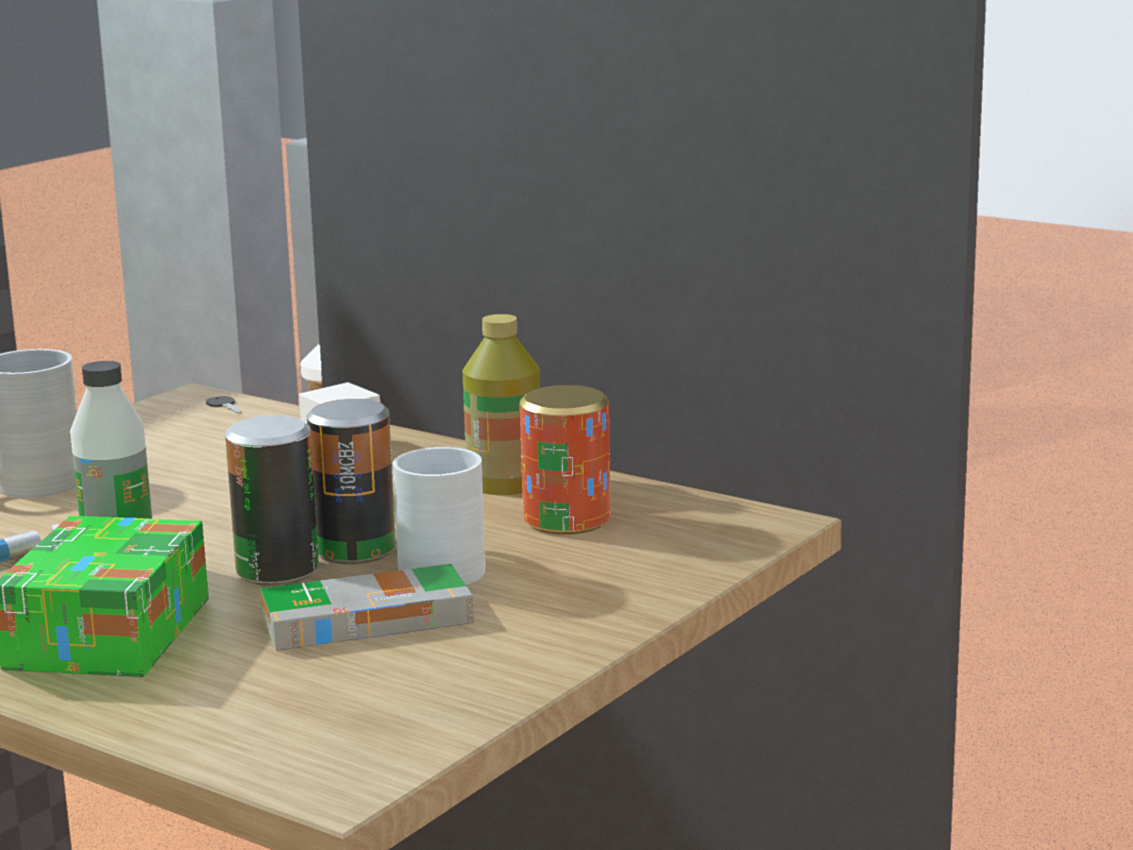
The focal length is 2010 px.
What's the distance to the can located at (352, 480) from the camera position in feet?

5.2

What's the distance to the key located at (223, 402) from the camera position in feet?

6.7

What's the distance to the point at (74, 405) from the camera position in feet?

5.9

What's the distance to the battery located at (18, 545) from the camera position in feet?

5.4

What's the distance to the point at (79, 381) from the camera position in feet?

15.2

